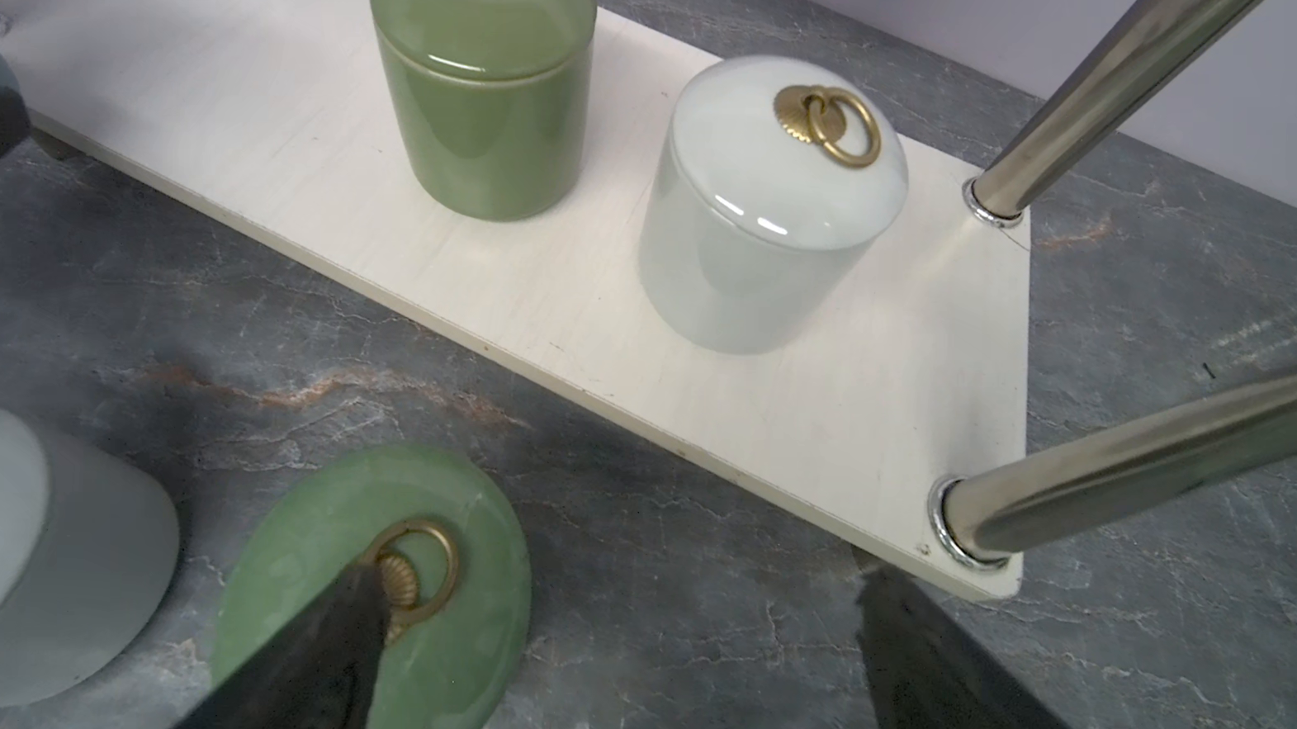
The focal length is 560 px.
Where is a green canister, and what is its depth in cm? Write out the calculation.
Position in the image: (482, 2)
Edges: (390, 92), (590, 42)
Size in the image = sqrt((590 - 390)**2 + (92 - 42)**2) = 206 px
Physical size ~ 7.0 cm
Distance from the camera = focal length * physical size / size in the image = 560 * 7.0 / 206 = 19.0 cm
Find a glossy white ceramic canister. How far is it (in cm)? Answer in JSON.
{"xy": [773, 195], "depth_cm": 15.5}
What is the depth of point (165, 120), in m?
0.239
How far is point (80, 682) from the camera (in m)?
0.198
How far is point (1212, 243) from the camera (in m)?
0.389
